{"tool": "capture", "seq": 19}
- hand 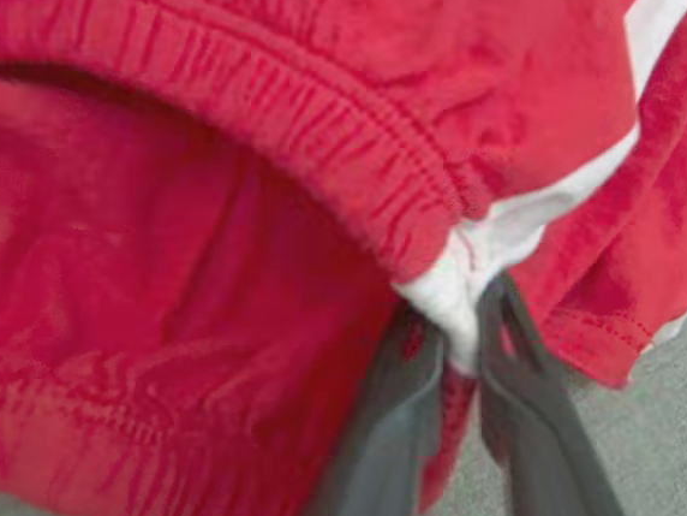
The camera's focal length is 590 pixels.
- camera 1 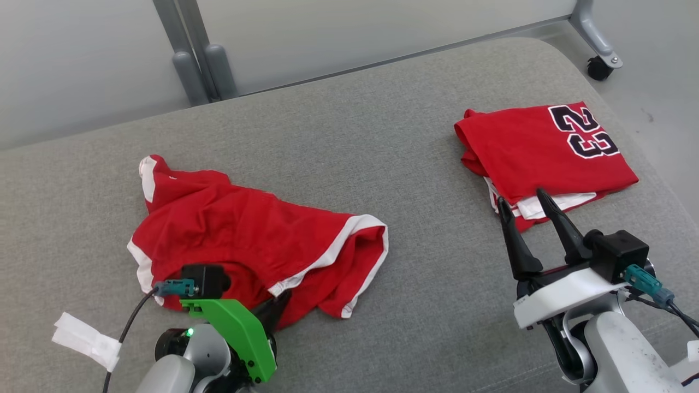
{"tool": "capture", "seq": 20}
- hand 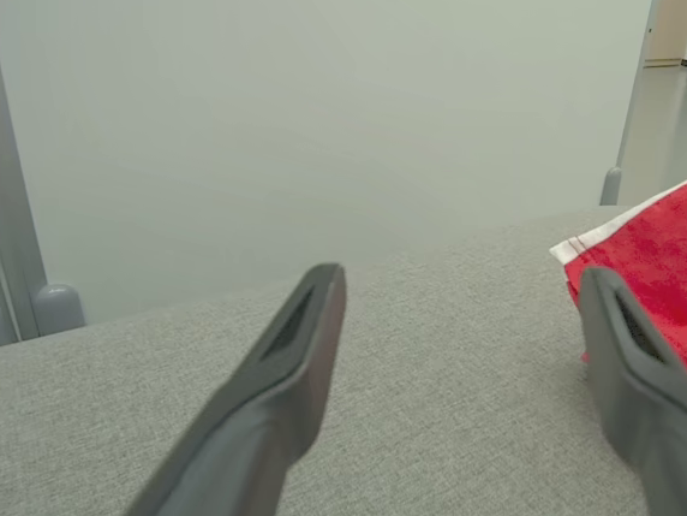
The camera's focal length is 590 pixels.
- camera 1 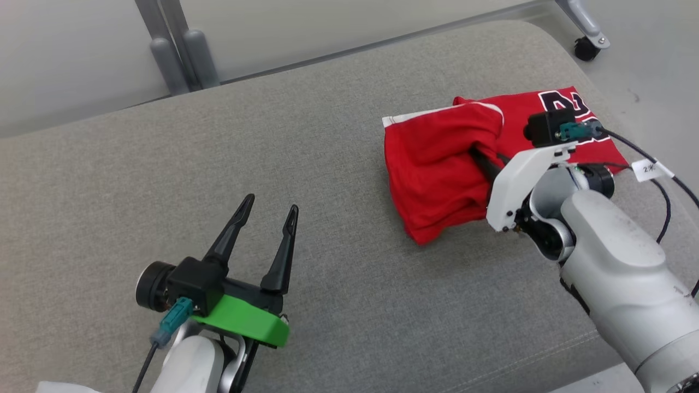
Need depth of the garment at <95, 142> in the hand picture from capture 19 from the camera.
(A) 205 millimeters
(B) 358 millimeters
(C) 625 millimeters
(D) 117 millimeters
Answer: D
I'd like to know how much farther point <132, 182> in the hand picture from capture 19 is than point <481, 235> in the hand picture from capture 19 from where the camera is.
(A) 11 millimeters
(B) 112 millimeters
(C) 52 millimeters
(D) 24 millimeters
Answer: D
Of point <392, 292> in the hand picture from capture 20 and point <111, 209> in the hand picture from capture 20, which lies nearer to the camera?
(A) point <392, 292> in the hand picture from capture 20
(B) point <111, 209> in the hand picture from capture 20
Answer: A
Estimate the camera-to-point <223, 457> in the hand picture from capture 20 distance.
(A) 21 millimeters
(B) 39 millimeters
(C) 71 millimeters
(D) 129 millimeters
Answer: C
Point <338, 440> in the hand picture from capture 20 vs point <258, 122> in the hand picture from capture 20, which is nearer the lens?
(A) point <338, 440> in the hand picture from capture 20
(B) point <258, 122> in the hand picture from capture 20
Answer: A
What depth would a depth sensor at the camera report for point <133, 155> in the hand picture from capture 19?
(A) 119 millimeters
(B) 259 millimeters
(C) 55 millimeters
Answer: A
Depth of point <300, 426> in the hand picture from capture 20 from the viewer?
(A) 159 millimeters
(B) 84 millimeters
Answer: B
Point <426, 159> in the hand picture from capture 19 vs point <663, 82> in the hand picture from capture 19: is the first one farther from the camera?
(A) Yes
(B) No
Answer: B
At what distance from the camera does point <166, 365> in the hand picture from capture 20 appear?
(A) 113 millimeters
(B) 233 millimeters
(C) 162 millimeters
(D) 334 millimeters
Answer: D
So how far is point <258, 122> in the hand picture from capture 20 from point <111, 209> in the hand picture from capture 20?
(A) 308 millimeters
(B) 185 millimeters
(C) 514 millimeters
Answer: B
